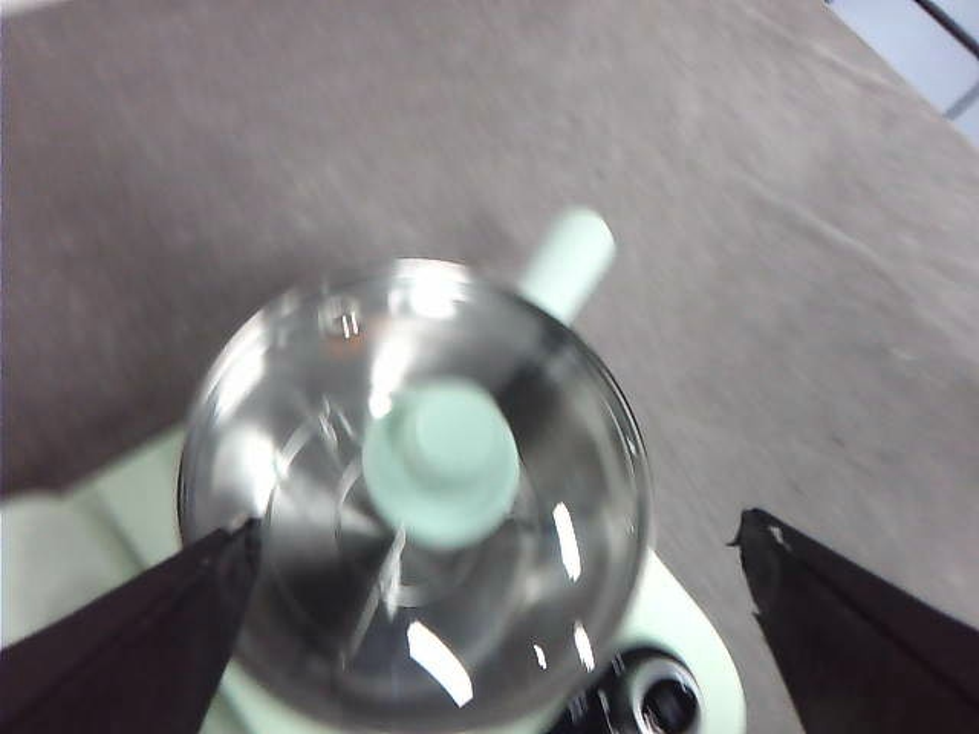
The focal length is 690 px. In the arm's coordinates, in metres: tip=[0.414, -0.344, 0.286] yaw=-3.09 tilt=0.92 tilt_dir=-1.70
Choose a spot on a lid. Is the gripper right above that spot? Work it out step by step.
Lid: pixel (433, 450)
Where the gripper would land: (425, 646)
Error right in the picture ~ -0.007 m
Error up in the picture ~ 0.042 m
Picture right, in the arm's axes = (cos(yaw), sin(yaw)) = (cos(-3.09), sin(-3.09)) = (-0.999, -0.052)
Picture up, in the arm's axes = (-sin(yaw), cos(yaw)) = (0.052, -0.999)
Move = error right * picture right + error up * picture up = -0.007 * (-0.999, -0.052) + 0.042 * (0.052, -0.999) = (0.009, -0.042) m
Goal = tip + move = (0.414, -0.344) + (0.009, -0.042) = (0.423, -0.386) m
Distance to move = sqrt(0.009**2 + (-0.042)**2) = 0.043 m
Lined up (within 0.02 m)? 0.043 >= 0.02, so no
